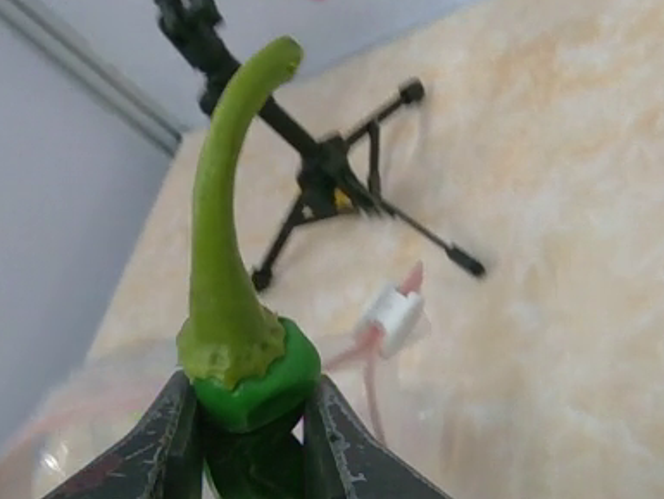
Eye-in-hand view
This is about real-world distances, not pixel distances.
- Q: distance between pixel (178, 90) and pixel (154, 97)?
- 3.9 cm.
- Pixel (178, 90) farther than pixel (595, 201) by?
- 40.0 cm.
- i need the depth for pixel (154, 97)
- 83.2 cm.
